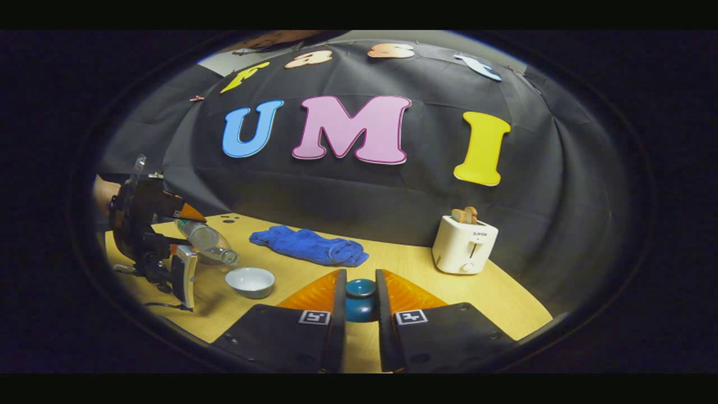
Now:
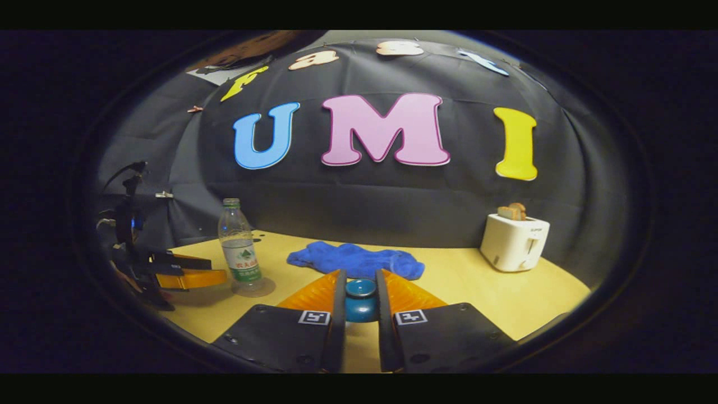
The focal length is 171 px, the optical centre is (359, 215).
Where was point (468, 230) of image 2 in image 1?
[421, 229]
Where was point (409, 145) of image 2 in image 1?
[369, 144]
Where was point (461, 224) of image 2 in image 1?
[414, 222]
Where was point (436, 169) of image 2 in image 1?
[393, 168]
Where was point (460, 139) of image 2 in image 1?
[422, 141]
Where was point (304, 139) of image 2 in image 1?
[281, 133]
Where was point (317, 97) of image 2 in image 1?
[300, 96]
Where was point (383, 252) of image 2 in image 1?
[335, 240]
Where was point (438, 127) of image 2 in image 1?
[400, 128]
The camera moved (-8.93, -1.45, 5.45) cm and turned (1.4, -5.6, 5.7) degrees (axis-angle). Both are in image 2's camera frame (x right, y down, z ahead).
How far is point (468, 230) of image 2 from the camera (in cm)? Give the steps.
In image 1: (421, 229)
Lens distortion: too large to triangulate
Depth by eye ≈ 48.2 cm
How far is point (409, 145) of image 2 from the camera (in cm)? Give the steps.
In image 1: (369, 144)
Lens distortion: too large to triangulate
Depth by eye ≈ 43.5 cm
